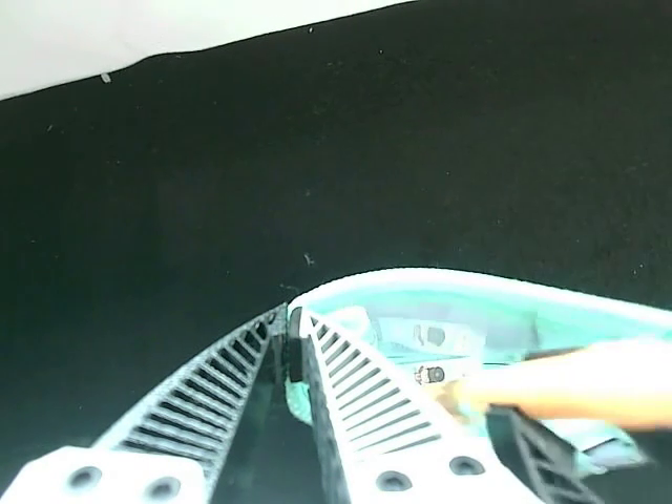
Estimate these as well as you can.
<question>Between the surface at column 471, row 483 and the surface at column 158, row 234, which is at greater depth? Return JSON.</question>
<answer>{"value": "surface at column 158, row 234"}</answer>
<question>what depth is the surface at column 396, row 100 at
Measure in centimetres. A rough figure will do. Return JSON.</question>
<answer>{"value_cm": 27}</answer>
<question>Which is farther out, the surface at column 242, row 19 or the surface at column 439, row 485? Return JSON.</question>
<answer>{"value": "surface at column 242, row 19"}</answer>
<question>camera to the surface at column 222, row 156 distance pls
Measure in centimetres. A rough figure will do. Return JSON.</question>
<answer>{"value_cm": 27}</answer>
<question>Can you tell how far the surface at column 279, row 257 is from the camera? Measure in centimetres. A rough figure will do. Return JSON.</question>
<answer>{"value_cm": 27}</answer>
